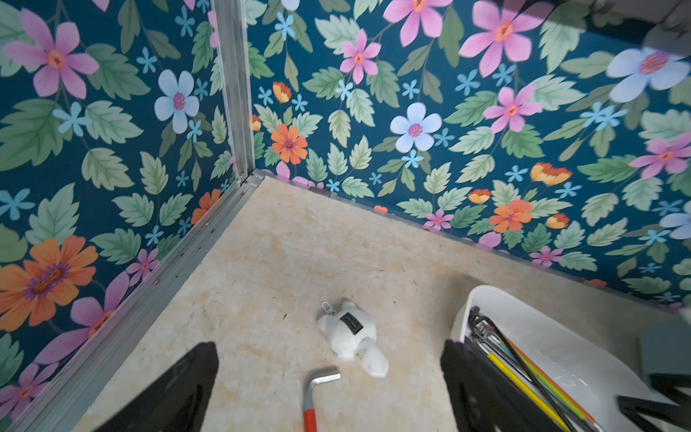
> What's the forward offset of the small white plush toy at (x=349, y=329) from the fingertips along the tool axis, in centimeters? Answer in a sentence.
The along-axis distance from the fingertips to the small white plush toy at (x=349, y=329) works out to 16.4 centimeters.
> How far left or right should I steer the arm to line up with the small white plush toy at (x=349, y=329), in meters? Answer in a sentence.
The left/right gap between the gripper fingers and the small white plush toy at (x=349, y=329) measures 0.019 meters to the right.
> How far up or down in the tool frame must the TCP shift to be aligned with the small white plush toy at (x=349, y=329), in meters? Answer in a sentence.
The gripper's vertical error to the small white plush toy at (x=349, y=329), expressed in its own frame, is 0.185 meters down.
